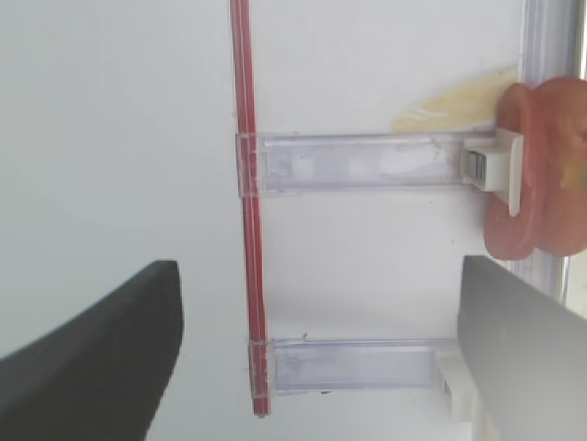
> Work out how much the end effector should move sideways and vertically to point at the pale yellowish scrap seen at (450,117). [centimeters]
Jog 7.9 cm to the right and 0.1 cm up.
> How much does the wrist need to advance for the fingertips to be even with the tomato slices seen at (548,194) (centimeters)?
12.9 cm.
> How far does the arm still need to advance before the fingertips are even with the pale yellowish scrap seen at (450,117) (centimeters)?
17.7 cm.
